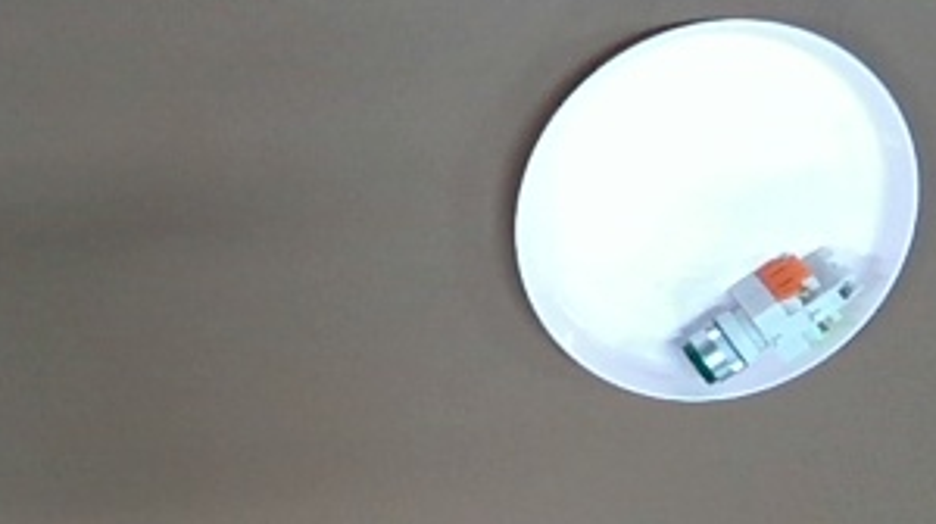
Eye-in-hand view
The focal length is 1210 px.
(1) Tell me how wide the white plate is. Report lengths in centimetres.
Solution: about 18.6 cm
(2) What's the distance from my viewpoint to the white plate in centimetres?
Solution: about 55.5 cm
